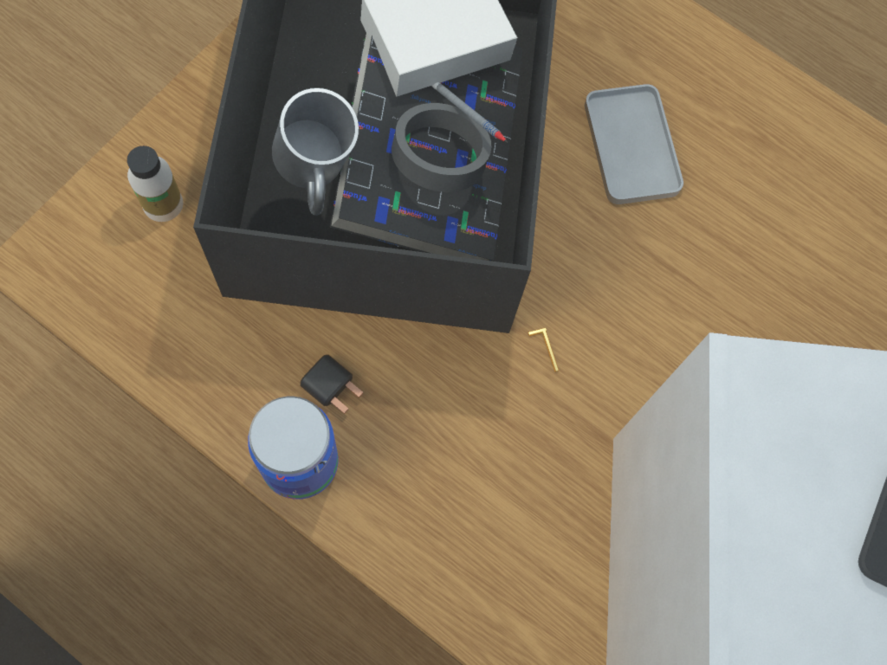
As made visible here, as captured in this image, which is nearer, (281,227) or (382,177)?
(382,177)

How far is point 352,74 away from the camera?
1.156 m

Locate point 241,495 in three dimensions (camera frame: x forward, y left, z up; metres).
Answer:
(1.631, 0.321, -0.259)

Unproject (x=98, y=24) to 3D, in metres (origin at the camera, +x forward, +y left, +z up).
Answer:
(1.900, 0.638, 0.570)

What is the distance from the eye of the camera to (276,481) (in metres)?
0.921

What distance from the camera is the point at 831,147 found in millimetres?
1161

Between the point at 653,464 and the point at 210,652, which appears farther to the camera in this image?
the point at 210,652

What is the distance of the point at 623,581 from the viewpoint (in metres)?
0.928

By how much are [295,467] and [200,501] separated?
2.587 ft

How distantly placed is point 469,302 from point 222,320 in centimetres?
25.9

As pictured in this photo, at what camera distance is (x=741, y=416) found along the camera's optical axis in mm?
710

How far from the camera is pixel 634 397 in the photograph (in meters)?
1.052

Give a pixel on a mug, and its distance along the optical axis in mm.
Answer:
[315,138], 1006 mm

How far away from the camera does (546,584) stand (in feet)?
3.236

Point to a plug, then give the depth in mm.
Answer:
(328, 382), 1020 mm

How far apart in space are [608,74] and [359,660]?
93.5 cm

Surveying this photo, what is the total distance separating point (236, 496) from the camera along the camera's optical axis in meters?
1.630

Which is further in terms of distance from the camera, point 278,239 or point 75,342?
point 75,342

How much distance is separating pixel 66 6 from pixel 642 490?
153.6 centimetres
